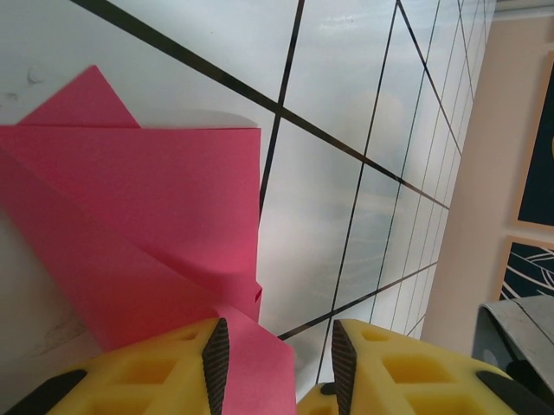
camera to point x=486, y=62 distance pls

around 667 mm

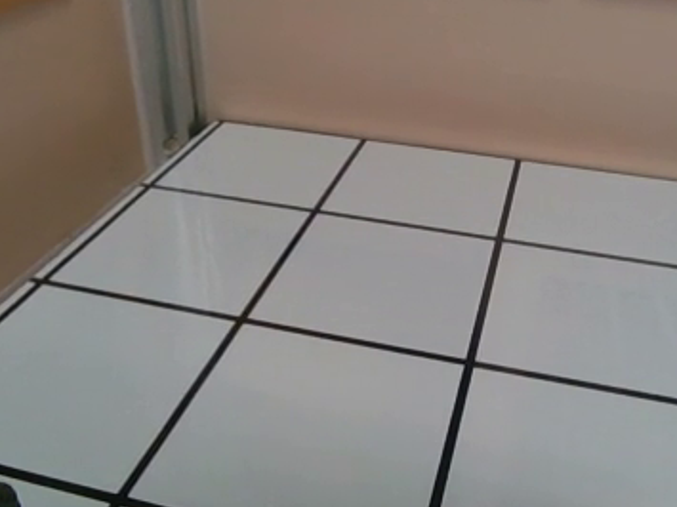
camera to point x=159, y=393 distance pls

around 297 mm

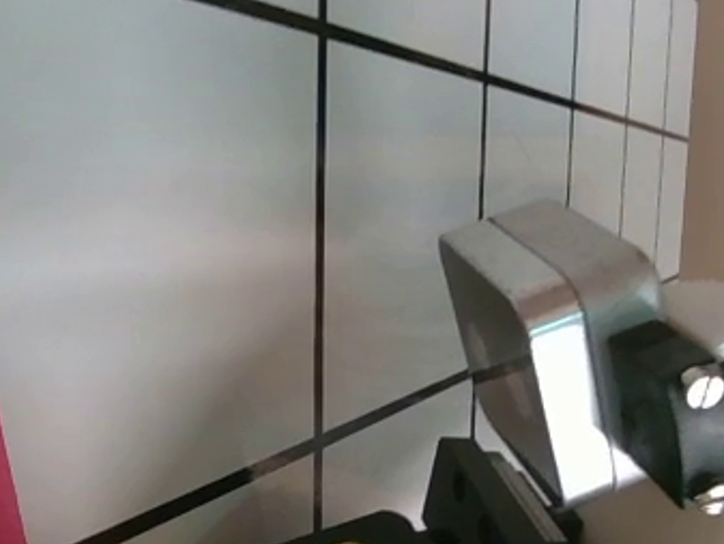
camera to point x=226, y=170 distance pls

around 175 mm

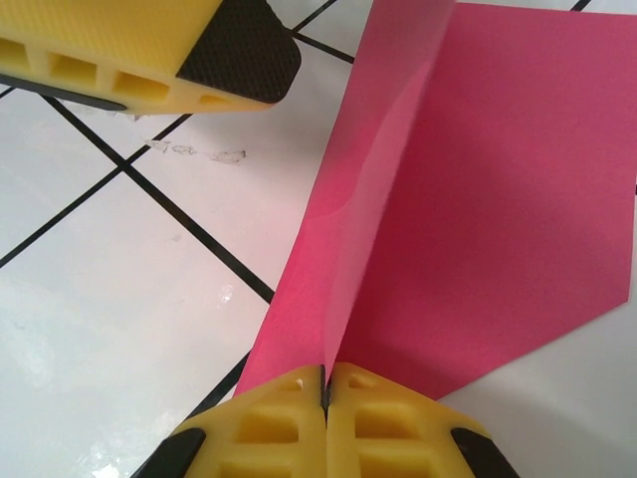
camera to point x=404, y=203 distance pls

around 124 mm

